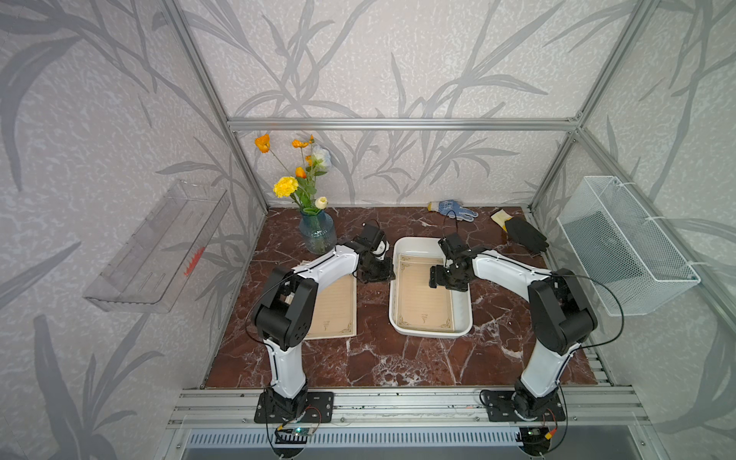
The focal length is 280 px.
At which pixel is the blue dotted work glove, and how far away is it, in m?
(448, 207), 1.203 m
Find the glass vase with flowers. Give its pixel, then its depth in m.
(319, 233), 0.998 m
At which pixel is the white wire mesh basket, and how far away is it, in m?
(648, 276), 0.598 m
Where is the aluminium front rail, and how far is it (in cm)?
(191, 408), 76.6 cm
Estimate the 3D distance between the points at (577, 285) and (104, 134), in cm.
96.2
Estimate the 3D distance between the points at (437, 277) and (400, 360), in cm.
27.0
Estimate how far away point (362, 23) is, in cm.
76.5
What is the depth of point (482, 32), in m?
0.779
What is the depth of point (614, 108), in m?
0.838
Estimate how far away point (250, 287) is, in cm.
98.8
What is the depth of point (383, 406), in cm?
76.6
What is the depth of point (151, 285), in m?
0.625
